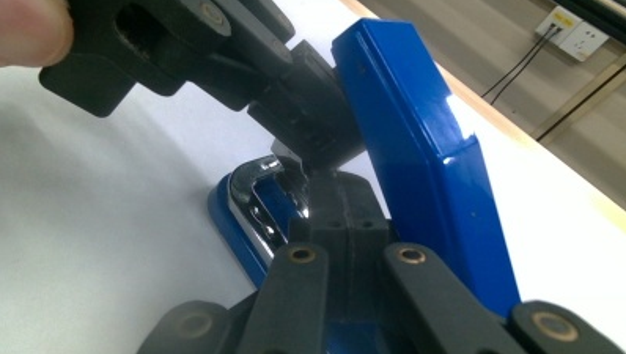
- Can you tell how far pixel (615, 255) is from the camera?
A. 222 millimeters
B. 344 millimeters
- A
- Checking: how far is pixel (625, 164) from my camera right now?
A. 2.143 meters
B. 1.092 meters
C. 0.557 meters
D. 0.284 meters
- B
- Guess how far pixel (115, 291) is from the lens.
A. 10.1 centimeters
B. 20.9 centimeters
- A
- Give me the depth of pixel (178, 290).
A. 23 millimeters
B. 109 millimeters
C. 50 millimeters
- B
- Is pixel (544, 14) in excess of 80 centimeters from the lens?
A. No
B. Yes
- B
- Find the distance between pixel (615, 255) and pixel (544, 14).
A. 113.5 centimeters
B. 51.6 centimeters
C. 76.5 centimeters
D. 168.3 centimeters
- A
